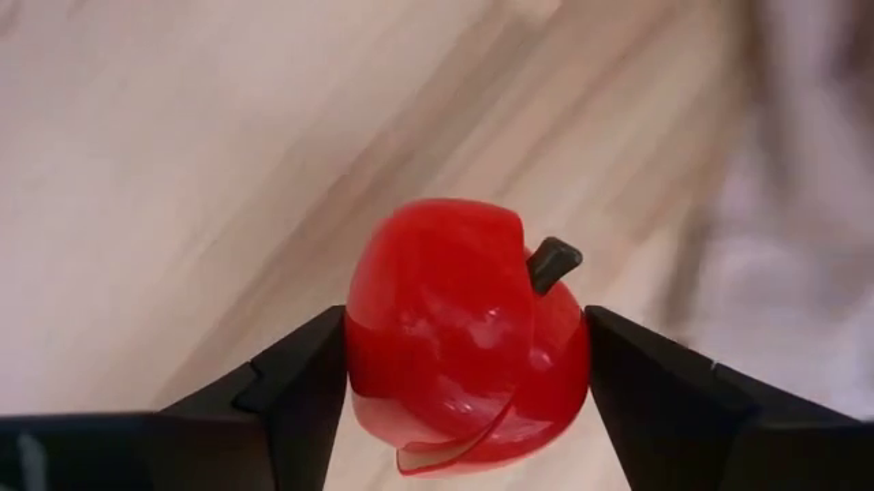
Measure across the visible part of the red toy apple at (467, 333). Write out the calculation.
True size ≈ 5.0 cm
Edges: (347, 342), (585, 326)
Size in the image = √((585 - 347)² + (342 - 326)²) = 239 px
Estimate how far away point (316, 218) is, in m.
0.164
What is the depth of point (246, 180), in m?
0.156
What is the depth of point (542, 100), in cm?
17.6
